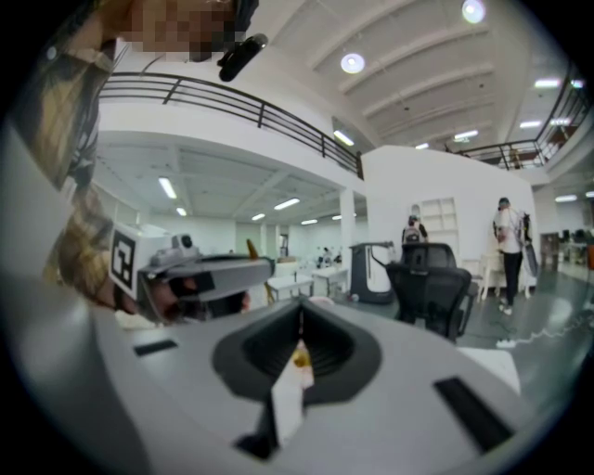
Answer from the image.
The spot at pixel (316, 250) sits 6.75 meters from the camera.
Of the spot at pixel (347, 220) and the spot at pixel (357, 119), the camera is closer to the spot at pixel (347, 220).
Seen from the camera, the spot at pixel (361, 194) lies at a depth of 3.31 meters.
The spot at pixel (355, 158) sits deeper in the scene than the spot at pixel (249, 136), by 1.88 meters.
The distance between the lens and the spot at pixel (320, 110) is 3.08 meters.
